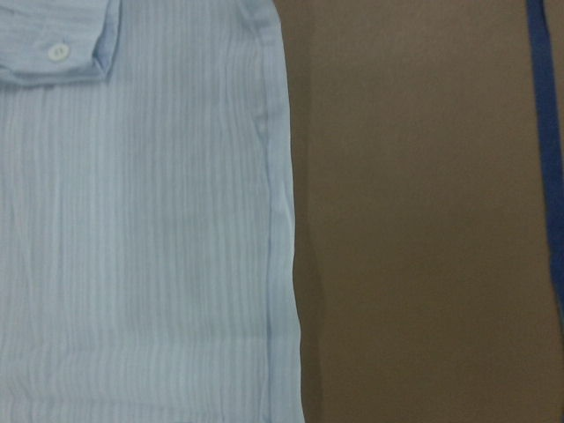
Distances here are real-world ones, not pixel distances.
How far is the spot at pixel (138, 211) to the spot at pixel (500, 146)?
18.8 centimeters

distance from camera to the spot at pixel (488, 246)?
19.5 centimeters

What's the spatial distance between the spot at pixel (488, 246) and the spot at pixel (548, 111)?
7.2 centimeters

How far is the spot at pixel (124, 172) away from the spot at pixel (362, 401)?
17.1 centimeters

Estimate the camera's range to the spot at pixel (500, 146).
19.8 centimeters

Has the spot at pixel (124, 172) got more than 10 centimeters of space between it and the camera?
Yes

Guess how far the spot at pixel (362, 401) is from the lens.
19.7 centimeters

